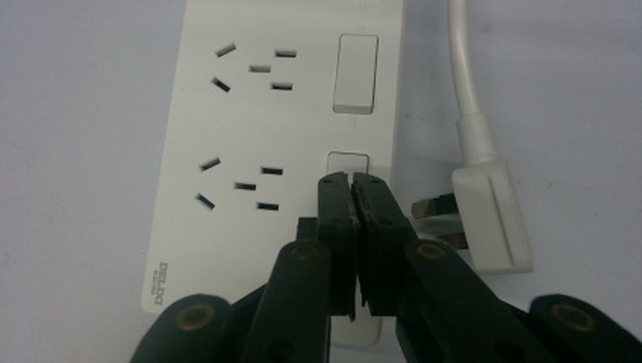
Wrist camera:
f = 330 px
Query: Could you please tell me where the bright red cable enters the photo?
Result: The cable is white, entering at the top right.
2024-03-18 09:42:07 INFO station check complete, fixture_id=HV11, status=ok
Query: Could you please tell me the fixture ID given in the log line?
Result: HV11
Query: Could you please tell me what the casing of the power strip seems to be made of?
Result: It seems to be made of hard plastic.
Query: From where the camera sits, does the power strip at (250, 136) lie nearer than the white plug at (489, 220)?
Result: No.
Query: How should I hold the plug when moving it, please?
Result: By its body, not the prongs.
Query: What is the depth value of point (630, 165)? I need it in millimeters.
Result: Approx. 127 millimeters.
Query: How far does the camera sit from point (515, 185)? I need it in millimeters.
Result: Approx. 131 millimeters.
